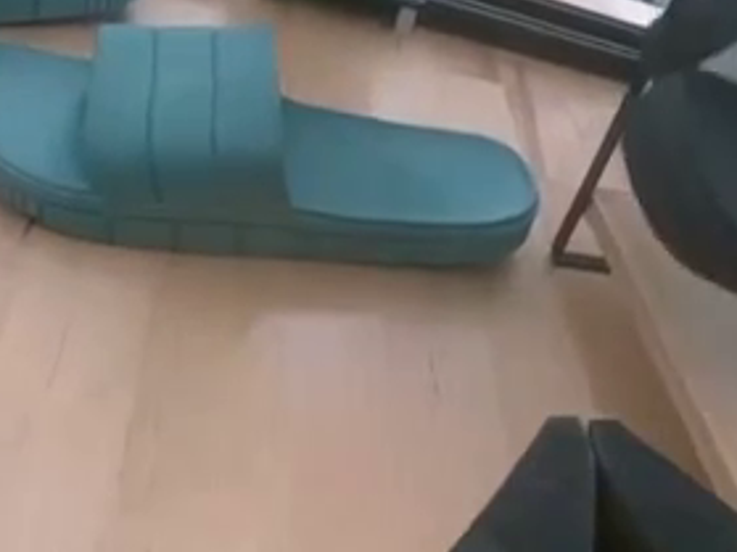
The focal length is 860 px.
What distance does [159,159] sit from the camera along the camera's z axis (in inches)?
13.93

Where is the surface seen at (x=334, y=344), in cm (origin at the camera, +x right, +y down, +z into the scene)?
(-1.3, 2.8, 35.9)

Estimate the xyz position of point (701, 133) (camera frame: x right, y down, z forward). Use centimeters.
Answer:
(11.8, -5.1, 29.7)

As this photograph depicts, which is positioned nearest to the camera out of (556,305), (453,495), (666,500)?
(666,500)

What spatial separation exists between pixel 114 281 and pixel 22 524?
0.111 meters

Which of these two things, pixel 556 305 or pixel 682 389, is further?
pixel 556 305

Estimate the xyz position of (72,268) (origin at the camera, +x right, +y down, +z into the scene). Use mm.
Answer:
(-111, -2, 354)

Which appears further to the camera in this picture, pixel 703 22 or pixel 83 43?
pixel 83 43

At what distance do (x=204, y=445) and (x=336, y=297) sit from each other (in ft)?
0.323

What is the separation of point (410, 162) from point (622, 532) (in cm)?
35.3

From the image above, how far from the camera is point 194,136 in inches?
14.04

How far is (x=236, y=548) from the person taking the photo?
11.02 inches

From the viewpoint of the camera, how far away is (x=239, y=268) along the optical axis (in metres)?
0.379

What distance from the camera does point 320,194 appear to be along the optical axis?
0.386 m

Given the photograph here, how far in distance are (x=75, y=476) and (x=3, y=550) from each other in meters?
0.031

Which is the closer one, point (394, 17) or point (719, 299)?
point (719, 299)

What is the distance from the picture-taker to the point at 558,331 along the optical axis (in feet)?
1.322

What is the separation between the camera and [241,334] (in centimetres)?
35.0

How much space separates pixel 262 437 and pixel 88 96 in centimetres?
15.5

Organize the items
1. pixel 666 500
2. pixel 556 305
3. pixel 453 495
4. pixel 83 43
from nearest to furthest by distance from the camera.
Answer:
pixel 666 500
pixel 453 495
pixel 556 305
pixel 83 43

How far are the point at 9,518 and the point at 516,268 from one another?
10.02 inches

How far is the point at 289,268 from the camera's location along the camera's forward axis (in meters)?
0.387

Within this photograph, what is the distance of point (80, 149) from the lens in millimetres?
363
